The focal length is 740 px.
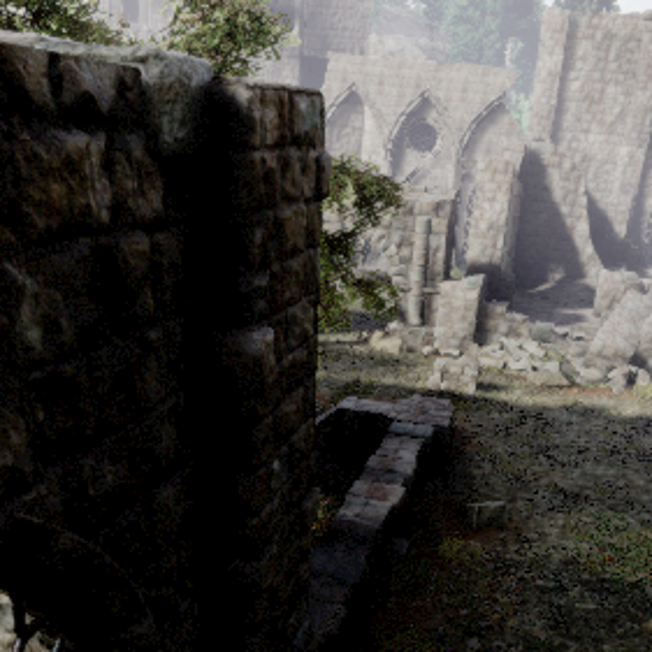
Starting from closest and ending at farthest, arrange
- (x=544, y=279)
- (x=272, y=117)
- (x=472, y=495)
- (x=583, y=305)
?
(x=272, y=117)
(x=472, y=495)
(x=583, y=305)
(x=544, y=279)

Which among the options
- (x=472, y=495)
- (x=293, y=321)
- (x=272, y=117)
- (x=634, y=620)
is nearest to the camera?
(x=272, y=117)

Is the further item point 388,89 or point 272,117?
point 388,89

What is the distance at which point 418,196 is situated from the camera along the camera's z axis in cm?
2479

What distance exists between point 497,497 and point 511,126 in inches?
1262

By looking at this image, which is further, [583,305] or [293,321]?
[583,305]

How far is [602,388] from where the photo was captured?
866 inches

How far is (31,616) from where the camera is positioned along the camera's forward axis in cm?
430

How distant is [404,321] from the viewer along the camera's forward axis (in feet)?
83.9

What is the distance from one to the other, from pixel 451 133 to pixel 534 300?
15.0m

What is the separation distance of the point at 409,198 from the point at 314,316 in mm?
19529

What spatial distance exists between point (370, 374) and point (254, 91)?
723 inches

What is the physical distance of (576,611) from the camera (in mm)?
10445

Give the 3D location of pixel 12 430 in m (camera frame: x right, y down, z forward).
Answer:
(-1.27, 0.45, 3.16)

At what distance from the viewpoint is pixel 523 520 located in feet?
43.9

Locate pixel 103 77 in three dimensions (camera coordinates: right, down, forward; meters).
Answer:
(-0.96, -1.05, 3.68)

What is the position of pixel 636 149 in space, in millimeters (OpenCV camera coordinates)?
(16420, -8942, 39830)

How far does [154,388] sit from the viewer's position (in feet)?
13.9

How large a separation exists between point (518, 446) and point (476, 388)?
411 centimetres

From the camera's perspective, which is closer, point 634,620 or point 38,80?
point 38,80

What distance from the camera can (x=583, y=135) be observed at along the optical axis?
41030 millimetres

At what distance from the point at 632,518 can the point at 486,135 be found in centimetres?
3257

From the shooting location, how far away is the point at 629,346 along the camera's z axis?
22.9 metres
